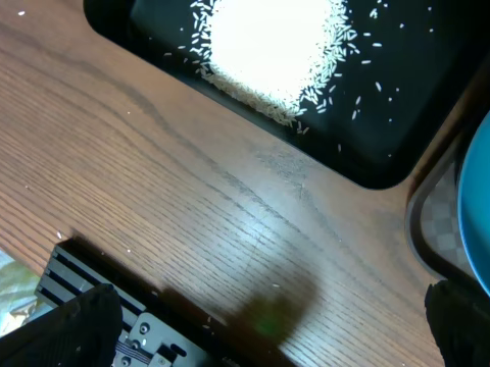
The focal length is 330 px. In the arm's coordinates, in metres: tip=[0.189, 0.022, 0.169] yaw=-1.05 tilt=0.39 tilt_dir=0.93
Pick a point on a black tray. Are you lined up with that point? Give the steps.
Black tray: pixel (390, 144)
Where the gripper would land: (306, 204)
Offset right in the picture ≈ 0.064 m
Offset up in the picture ≈ 0.050 m
Picture right, in the arm's axes = (cos(yaw), sin(yaw)) = (cos(-1.05), sin(-1.05)) = (0.498, -0.867)
Picture up, in the arm's axes = (-sin(yaw), cos(yaw)) = (0.867, 0.498)
Move = offset right × picture right + offset up × picture up = 0.064 × (0.498, -0.867) + 0.050 × (0.867, 0.498) = (0.075, -0.031) m
New position = tip + move = (0.189, 0.022) + (0.075, -0.031) = (0.264, -0.009) m
Length of the move = √(0.075² + (-0.031)²) = 0.081 m
Lined up (within 0.02 m)? 0.081 ≥ 0.02, so no
